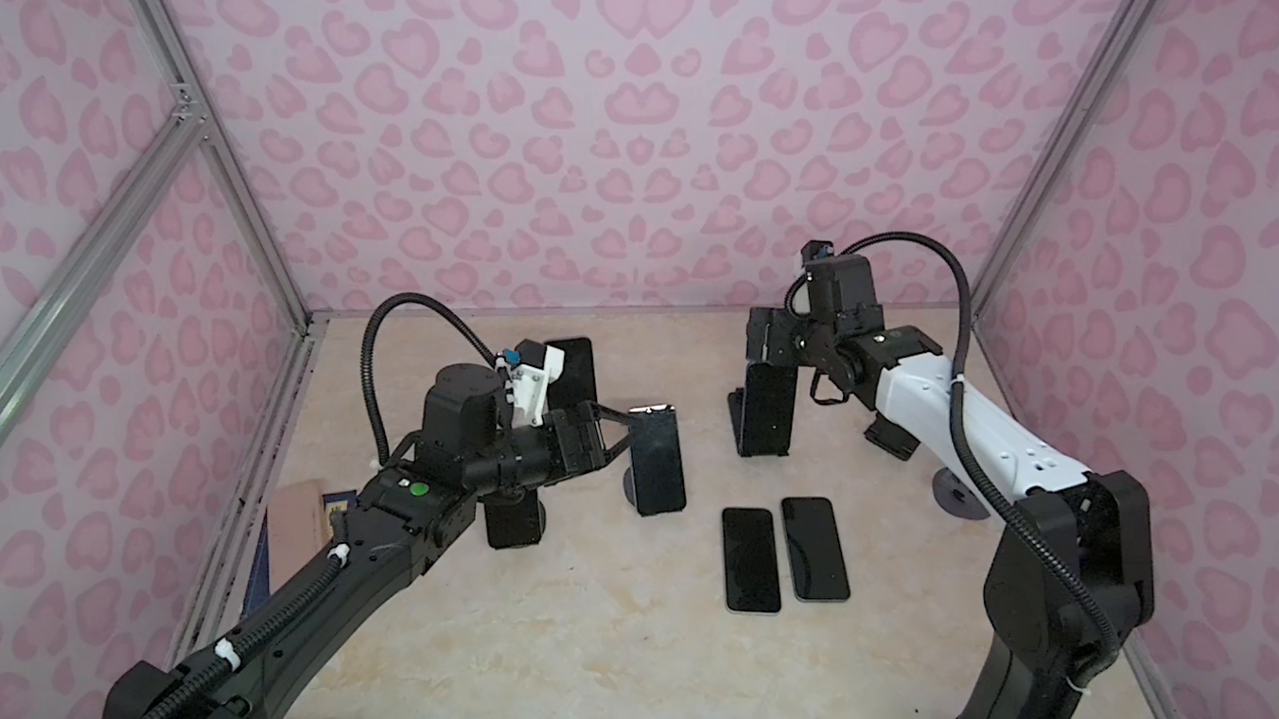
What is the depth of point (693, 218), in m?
1.123
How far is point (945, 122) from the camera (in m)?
1.005
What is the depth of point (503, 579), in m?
0.925
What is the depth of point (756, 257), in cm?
119.0
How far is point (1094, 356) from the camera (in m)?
1.009
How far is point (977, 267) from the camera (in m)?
1.209
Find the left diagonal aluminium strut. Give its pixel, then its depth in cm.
(193, 118), 91.3 cm
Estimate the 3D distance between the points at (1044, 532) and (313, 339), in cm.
110.5
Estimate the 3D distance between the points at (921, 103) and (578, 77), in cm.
47.7
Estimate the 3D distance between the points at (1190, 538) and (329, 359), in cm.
122.3
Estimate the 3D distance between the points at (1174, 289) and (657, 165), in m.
0.675
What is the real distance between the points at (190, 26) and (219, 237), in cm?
27.9
